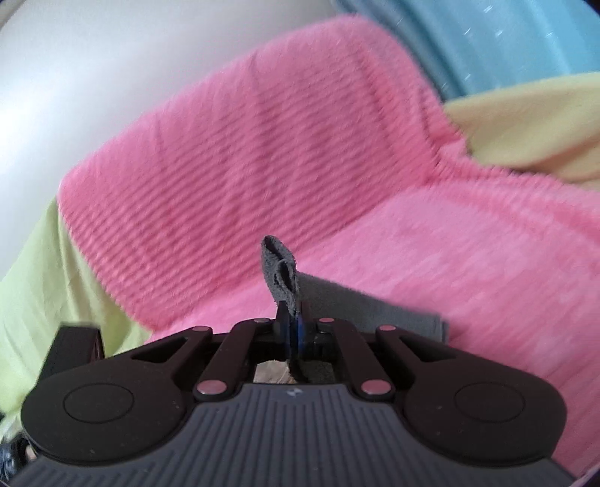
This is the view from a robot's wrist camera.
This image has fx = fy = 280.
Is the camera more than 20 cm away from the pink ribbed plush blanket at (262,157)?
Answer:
Yes.
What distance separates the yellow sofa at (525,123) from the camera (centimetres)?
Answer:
29.5 cm.
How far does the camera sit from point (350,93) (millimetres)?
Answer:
490 mm.
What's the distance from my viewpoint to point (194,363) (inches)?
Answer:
2.8 in.
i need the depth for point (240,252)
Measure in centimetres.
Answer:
52.7 cm.
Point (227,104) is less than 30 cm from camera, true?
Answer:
No.
